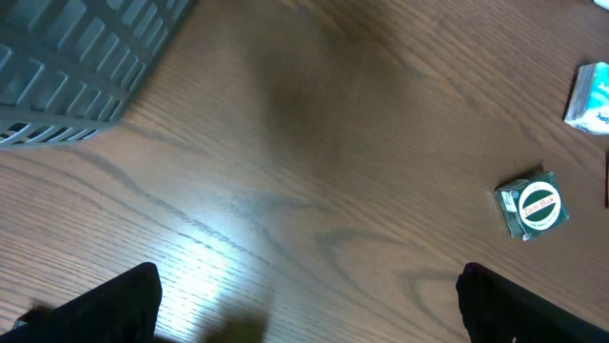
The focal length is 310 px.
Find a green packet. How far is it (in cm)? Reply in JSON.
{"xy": [529, 198], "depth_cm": 35.2}
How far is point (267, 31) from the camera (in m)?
0.328
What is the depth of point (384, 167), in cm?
35.0
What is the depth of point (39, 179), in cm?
29.8
